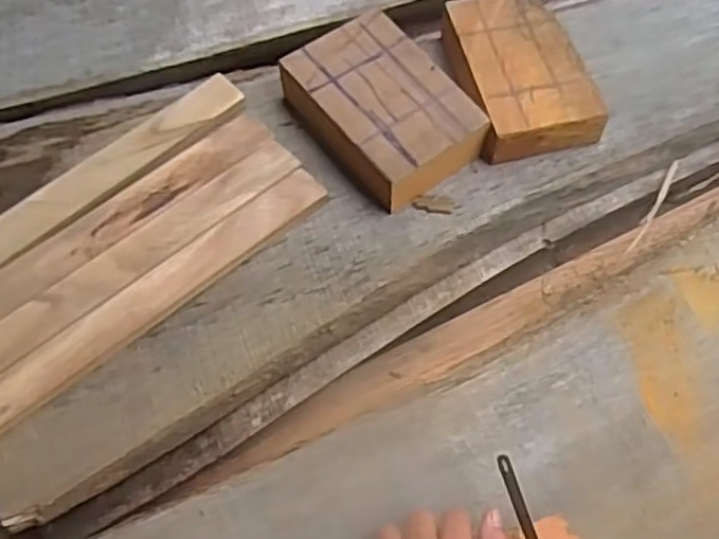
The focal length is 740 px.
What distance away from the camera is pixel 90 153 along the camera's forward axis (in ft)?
2.153

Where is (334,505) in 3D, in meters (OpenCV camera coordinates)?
(-0.016, 0.175, 0.534)

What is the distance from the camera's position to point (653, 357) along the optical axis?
0.572 m

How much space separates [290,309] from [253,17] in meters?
0.312

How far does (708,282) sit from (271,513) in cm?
40.0

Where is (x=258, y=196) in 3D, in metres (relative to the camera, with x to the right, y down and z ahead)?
(-0.078, -0.056, 0.625)

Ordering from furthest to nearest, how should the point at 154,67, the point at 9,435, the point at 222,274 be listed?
the point at 154,67
the point at 222,274
the point at 9,435

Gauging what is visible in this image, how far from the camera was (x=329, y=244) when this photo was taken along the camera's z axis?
0.612 m

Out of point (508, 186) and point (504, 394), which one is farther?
point (508, 186)

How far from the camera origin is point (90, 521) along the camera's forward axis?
538mm

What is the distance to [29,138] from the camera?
2.197 ft

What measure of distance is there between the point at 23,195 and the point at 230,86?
19.1 cm

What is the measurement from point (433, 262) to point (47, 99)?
37.8cm

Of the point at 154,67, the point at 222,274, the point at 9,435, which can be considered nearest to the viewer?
the point at 9,435

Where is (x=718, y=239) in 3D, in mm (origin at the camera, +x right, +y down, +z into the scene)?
(313, -24, 614)

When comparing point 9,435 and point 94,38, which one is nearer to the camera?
point 9,435

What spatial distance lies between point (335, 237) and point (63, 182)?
0.732 feet

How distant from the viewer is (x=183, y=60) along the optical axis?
2.369ft

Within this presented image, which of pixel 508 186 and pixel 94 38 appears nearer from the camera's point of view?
pixel 508 186

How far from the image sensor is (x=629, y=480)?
20.93 inches

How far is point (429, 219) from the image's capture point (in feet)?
2.045

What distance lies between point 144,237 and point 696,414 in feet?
1.503

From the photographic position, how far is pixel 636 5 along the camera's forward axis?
738 mm
